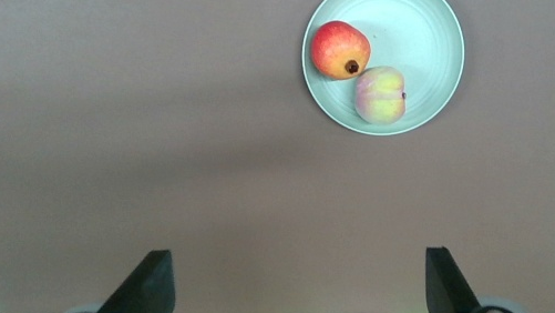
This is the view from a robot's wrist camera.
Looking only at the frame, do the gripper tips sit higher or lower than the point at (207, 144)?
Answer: The gripper tips are lower in the frame.
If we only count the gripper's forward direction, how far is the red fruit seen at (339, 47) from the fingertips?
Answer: 382 mm or so.
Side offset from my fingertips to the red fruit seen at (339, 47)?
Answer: Estimate: 28 mm to the right.
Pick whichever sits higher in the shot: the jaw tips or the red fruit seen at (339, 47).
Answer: The red fruit seen at (339, 47) is higher in the shot.
